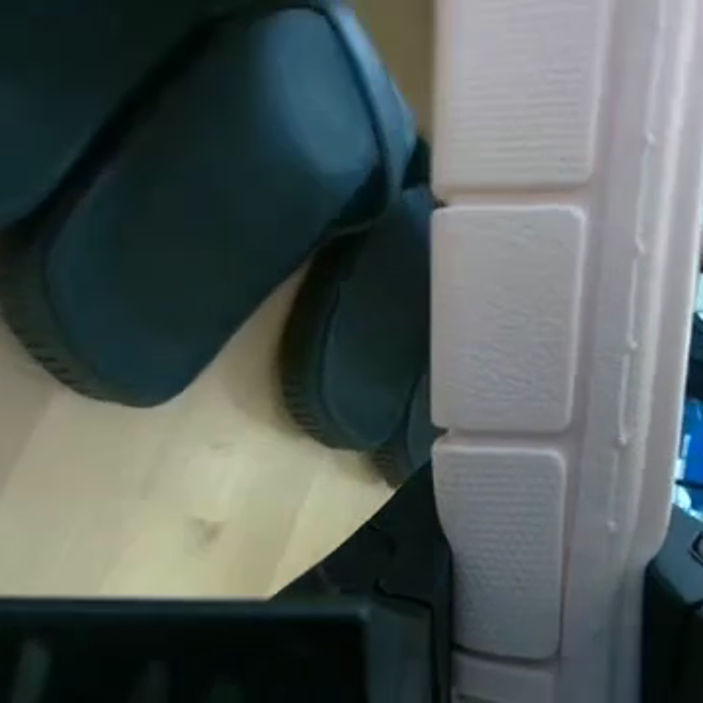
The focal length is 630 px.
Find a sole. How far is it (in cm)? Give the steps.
Location: (578, 81)
Opposite edges: (433, 347), (687, 353)
Apparent span = √((687 - 433)² + (353 - 347)²) = 254 px
Actual span ≈ 2.9 cm
Distance = focal length × actual span / apparent span = 630 × 2.9 / 254 = 7.2 cm
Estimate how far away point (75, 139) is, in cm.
16.8
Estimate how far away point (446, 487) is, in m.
0.074
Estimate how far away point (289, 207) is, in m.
0.244
